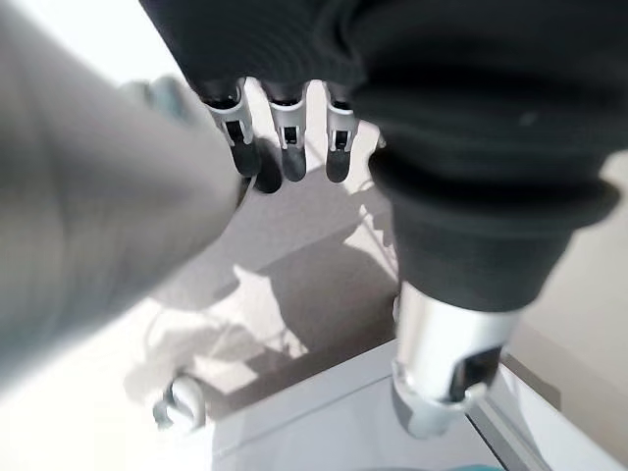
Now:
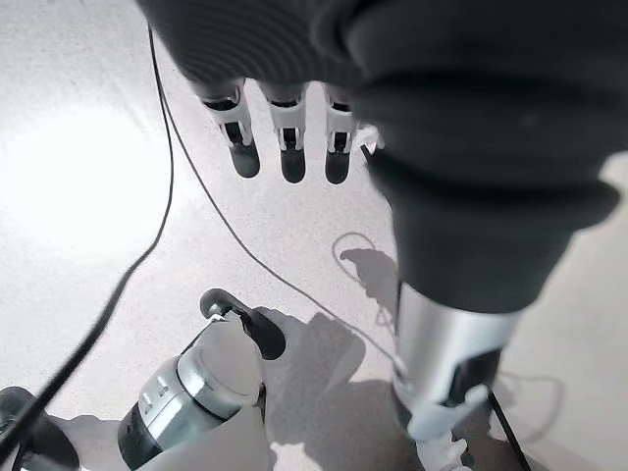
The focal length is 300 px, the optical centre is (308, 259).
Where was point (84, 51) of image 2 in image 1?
out of view
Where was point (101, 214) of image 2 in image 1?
out of view
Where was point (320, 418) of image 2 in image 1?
[309, 246]
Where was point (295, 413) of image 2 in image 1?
[286, 237]
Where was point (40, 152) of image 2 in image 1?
out of view
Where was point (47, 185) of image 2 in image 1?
out of view
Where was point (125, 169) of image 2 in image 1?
out of view
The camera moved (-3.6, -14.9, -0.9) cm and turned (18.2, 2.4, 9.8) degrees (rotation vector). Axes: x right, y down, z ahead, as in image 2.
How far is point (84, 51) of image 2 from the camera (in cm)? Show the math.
Match in image 1: out of view, so can't triangulate
Depth ≈ 54.8 cm
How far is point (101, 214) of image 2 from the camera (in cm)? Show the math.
Match in image 1: out of view, so can't triangulate
Depth ≈ 54.6 cm
